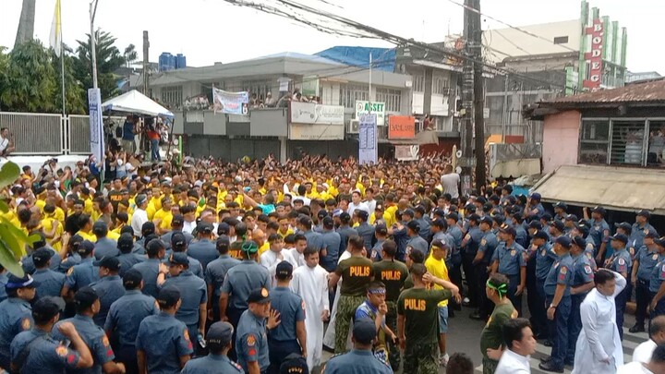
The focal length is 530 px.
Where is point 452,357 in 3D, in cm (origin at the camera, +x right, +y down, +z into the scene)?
(84, 120, 371)

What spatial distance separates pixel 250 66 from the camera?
2917 centimetres

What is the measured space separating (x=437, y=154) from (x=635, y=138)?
22310 millimetres

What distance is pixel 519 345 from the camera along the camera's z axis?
4.15 metres

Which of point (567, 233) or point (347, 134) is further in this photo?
point (347, 134)

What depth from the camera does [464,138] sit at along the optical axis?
1434 centimetres

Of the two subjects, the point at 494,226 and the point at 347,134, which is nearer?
the point at 494,226

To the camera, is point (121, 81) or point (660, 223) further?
point (121, 81)

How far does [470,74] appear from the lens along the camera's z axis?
13.9 meters

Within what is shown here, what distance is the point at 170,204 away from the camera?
9430 mm

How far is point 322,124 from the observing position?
28.5 meters

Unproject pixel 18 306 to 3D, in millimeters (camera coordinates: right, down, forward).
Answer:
(-2864, 1088, 4848)

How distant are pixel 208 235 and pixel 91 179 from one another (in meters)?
6.96

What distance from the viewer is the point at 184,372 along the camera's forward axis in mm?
3932

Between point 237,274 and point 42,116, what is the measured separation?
14.8 m

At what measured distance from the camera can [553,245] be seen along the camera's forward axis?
750 cm

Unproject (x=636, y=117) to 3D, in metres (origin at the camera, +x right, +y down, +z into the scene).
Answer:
(7.64, -1.74, 13.32)

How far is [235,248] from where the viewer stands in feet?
23.2

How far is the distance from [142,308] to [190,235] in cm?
274

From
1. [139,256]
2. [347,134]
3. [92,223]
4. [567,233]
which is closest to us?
[139,256]

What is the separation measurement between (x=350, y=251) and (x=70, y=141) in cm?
1499

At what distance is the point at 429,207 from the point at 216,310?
5.99m

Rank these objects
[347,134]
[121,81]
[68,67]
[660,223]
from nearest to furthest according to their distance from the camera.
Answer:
[660,223] < [68,67] < [347,134] < [121,81]
